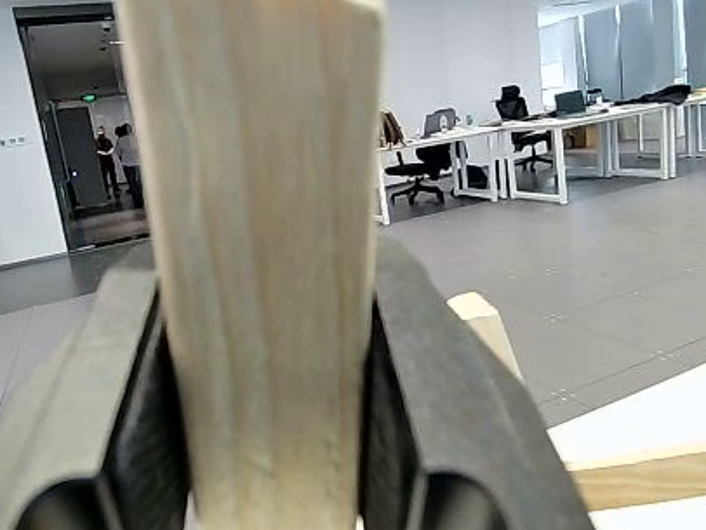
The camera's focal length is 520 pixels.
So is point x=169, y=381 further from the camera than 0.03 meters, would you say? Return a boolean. true
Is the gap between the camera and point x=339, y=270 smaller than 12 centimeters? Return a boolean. true
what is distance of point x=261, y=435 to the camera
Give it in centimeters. 6.8 centimeters
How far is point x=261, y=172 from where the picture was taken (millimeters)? 60 millimeters
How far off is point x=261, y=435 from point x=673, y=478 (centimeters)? 23.2 centimeters
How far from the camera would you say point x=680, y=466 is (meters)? 0.238 meters
